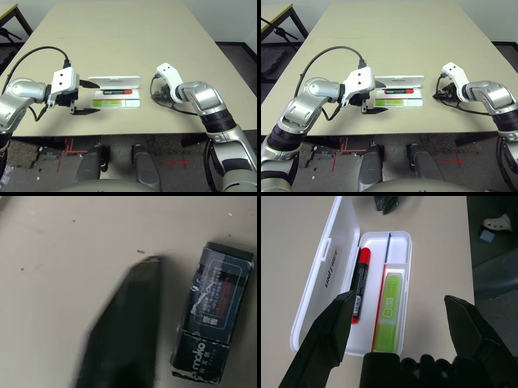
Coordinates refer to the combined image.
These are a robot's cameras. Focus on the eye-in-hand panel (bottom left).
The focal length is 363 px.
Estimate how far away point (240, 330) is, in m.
0.12
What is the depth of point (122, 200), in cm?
12.1
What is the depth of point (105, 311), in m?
0.09
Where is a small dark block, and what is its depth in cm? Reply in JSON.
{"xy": [214, 312], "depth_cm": 11.0}
